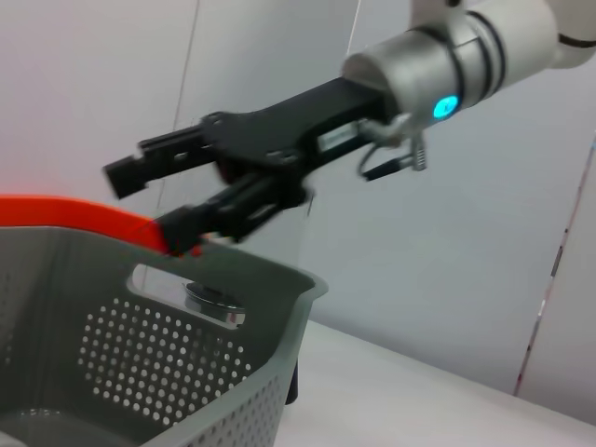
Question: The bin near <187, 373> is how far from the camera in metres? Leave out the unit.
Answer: 0.455

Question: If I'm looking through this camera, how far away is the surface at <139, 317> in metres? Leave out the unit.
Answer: 0.471

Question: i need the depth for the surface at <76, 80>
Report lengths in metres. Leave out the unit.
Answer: 0.463

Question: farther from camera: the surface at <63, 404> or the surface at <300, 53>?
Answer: surface at <300, 53>

